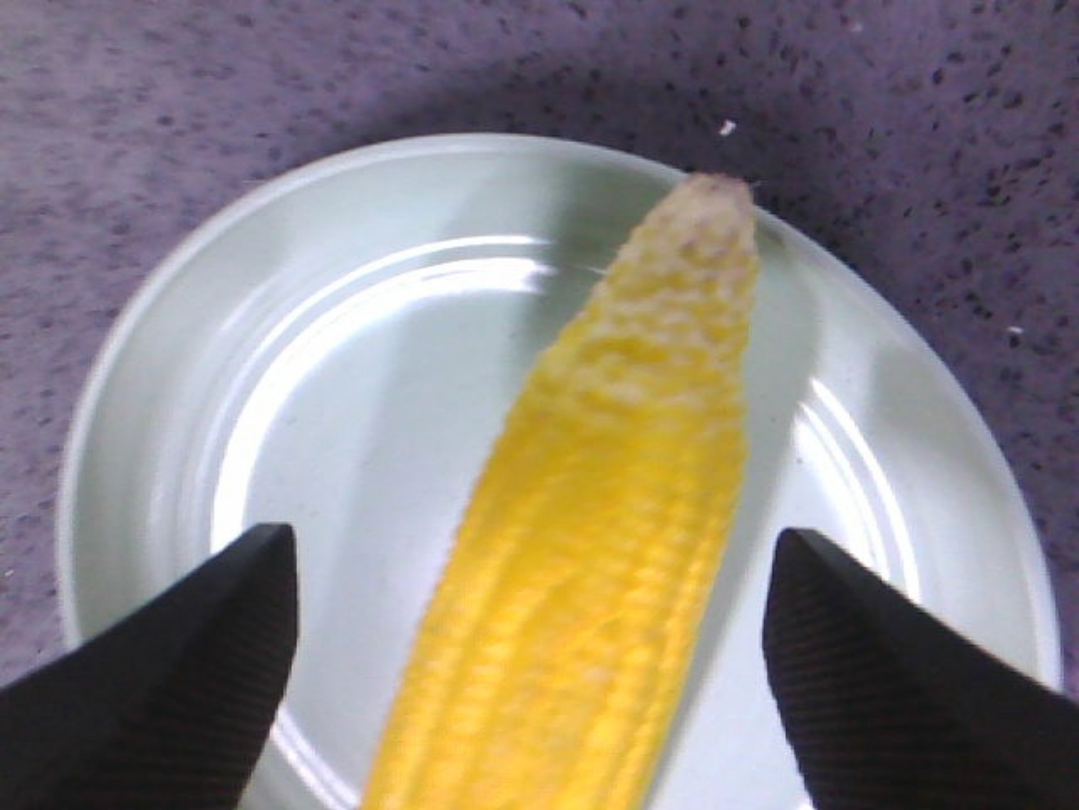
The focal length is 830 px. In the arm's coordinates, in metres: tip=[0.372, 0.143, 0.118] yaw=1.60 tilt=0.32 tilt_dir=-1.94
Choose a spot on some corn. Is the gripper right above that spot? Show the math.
Corn: pixel (606, 523)
Going straight down, the gripper lands at: (544, 578)
Error right in the picture ~ 0.008 m
Error up in the picture ~ 0.009 m
Picture right, in the arm's axes = (cos(yaw), sin(yaw)) = (cos(1.60), sin(1.60)) = (-0.029, 1.000)
Picture up, in the arm's axes = (-sin(yaw), cos(yaw)) = (-1.000, -0.029)
Move = error right * picture right + error up * picture up = 0.008 * (-0.029, 1.000) + 0.009 * (-1.000, -0.029) = (-0.009, 0.008) m
Goal = tip + move = (0.372, 0.143) + (-0.009, 0.008) = (0.363, 0.151) m
Length of the move = sqrt((-0.009)**2 + 0.008**2) = 0.012 m
Lined up (within 0.02 m)? 0.012 < 0.02, so yes
